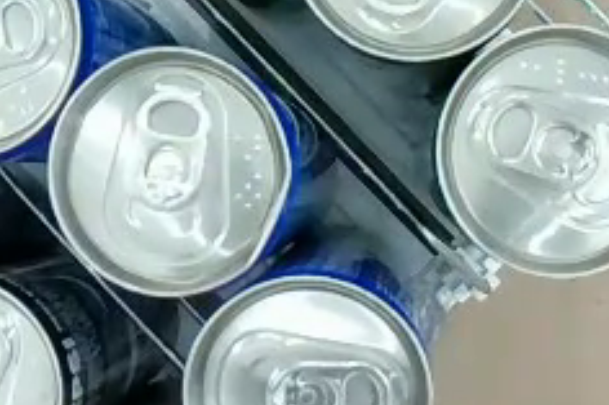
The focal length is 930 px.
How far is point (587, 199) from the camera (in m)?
0.19
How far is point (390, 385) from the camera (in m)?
0.19
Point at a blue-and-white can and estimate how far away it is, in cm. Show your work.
Pixel: (184, 176)
Opposite edges: (73, 99), (273, 249)
Apparent span = √((273 − 73)² + (249 − 99)²) = 250 px
True span ≈ 5.3 cm
Depth = focal length × true span / apparent span = 930 × 5.3 / 250 = 19.7 cm
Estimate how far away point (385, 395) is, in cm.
18.9
